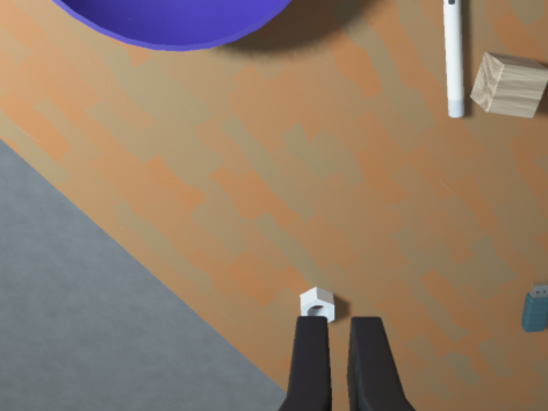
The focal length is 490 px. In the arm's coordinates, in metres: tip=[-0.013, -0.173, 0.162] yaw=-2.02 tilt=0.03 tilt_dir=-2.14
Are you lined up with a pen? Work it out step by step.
Pen: pixel (452, 9)
Going straight down, the gripper lands at: (308, 98)
Error right in the picture ≈ 0.081 m
Error up in the picture ≈ 0.057 m
Picture right, in the arm's axes = (cos(yaw), sin(yaw)) = (cos(-2.02), sin(-2.02)) = (-0.434, -0.901)
Picture up, in the arm's axes = (-sin(yaw), cos(yaw)) = (0.901, -0.434)
Move = error right × picture right + error up × picture up = 0.081 × (-0.434, -0.901) + 0.057 × (0.901, -0.434) = (0.016, -0.098) m
New position = tip + move = (-0.013, -0.173) + (0.016, -0.098) = (0.003, -0.271) m
Distance to move = √(0.016² + (-0.098)²) = 0.099 m
Lined up (within 0.02 m)? 0.099 ≥ 0.02, so no
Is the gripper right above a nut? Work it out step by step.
Nut: pixel (318, 298)
Going straight down, the gripper lands at: (308, 98)
Error right in the picture ≈ 0.009 m
Error up in the picture ≈ -0.155 m
Picture right, in the arm's axes = (cos(yaw), sin(yaw)) = (cos(-2.02), sin(-2.02)) = (-0.434, -0.901)
Picture up, in the arm's axes = (-sin(yaw), cos(yaw)) = (0.901, -0.434)
Move = error right × picture right + error up × picture up = 0.009 × (-0.434, -0.901) + (-0.155) × (0.901, -0.434) = (-0.144, 0.059) m
New position = tip + move = (-0.013, -0.173) + (-0.144, 0.059) = (-0.157, -0.114) m
Distance to move = √((-0.144)² + 0.059²) = 0.156 m
Lined up (within 0.02 m)? 0.156 ≥ 0.02, so no
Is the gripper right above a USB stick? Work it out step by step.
USB stick: pixel (536, 308)
Going straight down, the gripper lands at: (308, 98)
Error right in the picture ≈ 0.183 m
Error up in the picture ≈ -0.170 m
Picture right, in the arm's axes = (cos(yaw), sin(yaw)) = (cos(-2.02), sin(-2.02)) = (-0.434, -0.901)
Picture up, in the arm's axes = (-sin(yaw), cos(yaw)) = (0.901, -0.434)
Move = error right × picture right + error up × picture up = 0.183 × (-0.434, -0.901) + (-0.170) × (0.901, -0.434) = (-0.233, -0.091) m
New position = tip + move = (-0.013, -0.173) + (-0.233, -0.091) = (-0.246, -0.264) m
Distance to move = √((-0.233)² + (-0.091)²) = 0.250 m
Lined up (within 0.02 m)? 0.250 ≥ 0.02, so no
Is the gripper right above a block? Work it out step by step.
Block: pixel (510, 85)
Going straight down, the gripper lands at: (308, 98)
Error right in the picture ≈ 0.114 m
Error up in the picture ≈ 0.018 m
Picture right, in the arm's axes = (cos(yaw), sin(yaw)) = (cos(-2.02), sin(-2.02)) = (-0.434, -0.901)
Picture up, in the arm's axes = (-sin(yaw), cos(yaw)) = (0.901, -0.434)
Move = error right × picture right + error up × picture up = 0.114 × (-0.434, -0.901) + 0.018 × (0.901, -0.434) = (-0.033, -0.111) m
New position = tip + move = (-0.013, -0.173) + (-0.033, -0.111) = (-0.046, -0.284) m
Distance to move = √((-0.033)² + (-0.111)²) = 0.116 m
Lined up (within 0.02 m)? 0.116 ≥ 0.02, so no
